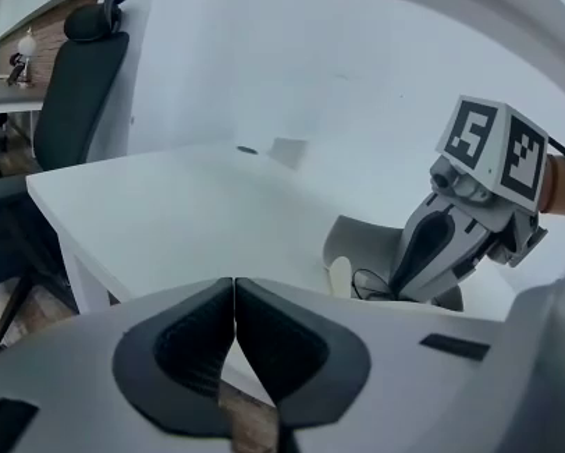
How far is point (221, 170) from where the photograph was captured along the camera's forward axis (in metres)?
0.386

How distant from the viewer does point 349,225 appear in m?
0.240

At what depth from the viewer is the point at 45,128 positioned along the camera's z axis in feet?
1.286

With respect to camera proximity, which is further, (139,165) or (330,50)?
(330,50)

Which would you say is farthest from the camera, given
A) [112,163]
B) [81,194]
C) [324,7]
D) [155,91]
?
[155,91]

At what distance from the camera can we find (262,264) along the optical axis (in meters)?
0.209

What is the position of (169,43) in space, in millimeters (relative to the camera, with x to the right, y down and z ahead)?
(-363, -607, 464)

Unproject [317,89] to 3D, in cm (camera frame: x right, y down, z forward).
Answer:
(11.8, -38.4, 52.9)

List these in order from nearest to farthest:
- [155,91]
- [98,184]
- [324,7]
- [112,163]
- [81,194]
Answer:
[81,194] → [98,184] → [112,163] → [324,7] → [155,91]

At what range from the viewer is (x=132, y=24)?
14.07 inches

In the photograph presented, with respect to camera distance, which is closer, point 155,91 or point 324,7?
point 324,7

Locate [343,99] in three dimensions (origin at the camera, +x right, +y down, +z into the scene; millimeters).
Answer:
(186, -347, 528)

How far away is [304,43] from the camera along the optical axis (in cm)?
47.0

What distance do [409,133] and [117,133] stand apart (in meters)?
0.953

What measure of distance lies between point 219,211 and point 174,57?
68.6 centimetres

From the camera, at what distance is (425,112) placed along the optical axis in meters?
0.490

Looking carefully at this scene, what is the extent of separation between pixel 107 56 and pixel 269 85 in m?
0.485

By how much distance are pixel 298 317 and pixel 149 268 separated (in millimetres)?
132

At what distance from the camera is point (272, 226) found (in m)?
0.276

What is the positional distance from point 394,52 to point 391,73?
0.060 m

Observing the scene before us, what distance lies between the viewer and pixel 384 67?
1.506 ft

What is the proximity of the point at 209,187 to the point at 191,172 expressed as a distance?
2.40 inches

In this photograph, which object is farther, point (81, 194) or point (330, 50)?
point (330, 50)
